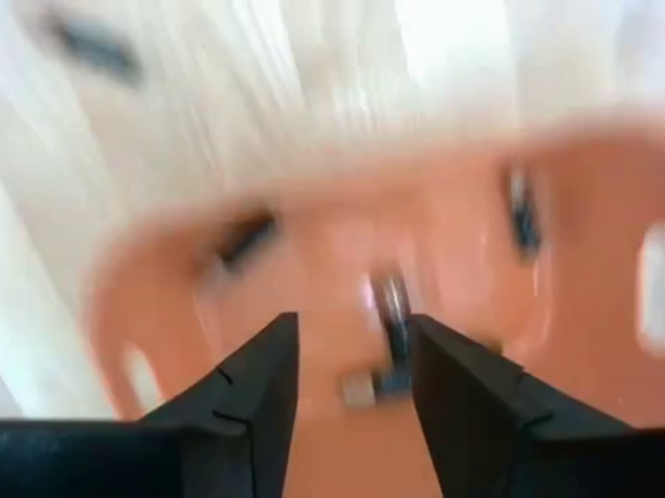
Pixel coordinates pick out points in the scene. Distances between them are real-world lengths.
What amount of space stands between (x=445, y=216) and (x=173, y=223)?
129mm

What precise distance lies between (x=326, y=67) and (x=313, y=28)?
1.6cm

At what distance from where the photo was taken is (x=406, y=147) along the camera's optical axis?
0.681 ft

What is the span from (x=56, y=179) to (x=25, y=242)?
0.035 meters

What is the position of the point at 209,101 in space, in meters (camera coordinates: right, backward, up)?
(-0.054, -0.193, 0.064)

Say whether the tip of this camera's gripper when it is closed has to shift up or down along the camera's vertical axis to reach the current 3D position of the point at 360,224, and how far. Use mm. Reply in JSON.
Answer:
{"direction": "up", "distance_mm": 31}

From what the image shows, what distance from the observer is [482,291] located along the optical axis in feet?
0.757

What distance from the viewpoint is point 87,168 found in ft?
0.637

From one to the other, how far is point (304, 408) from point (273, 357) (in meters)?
0.173

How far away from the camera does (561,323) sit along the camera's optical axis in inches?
9.01

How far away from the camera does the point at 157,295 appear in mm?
213

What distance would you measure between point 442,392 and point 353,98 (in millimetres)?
149

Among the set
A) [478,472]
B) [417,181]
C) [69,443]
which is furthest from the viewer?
[417,181]

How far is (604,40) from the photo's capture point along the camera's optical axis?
0.672 ft

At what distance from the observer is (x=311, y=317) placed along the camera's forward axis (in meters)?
0.225

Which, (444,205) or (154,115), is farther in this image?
(444,205)

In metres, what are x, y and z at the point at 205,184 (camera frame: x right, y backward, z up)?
(-0.058, -0.202, 0.029)

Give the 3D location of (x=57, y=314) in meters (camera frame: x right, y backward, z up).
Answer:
(-0.134, -0.211, -0.032)

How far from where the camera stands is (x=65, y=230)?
0.200m

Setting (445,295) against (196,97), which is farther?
(445,295)

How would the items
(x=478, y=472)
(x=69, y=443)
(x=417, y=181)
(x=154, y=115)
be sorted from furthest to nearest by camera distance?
(x=417, y=181), (x=154, y=115), (x=478, y=472), (x=69, y=443)

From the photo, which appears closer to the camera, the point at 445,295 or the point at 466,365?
the point at 466,365

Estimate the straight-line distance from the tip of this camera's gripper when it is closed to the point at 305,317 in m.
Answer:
0.118

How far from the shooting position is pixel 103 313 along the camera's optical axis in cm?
21.3

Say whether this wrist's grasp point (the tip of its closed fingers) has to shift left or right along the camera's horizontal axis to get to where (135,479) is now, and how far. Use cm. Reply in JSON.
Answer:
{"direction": "left", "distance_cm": 2.2}

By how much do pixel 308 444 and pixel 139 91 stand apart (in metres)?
0.188

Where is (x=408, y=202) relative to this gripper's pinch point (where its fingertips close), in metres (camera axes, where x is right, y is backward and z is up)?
(0.030, -0.105, 0.041)
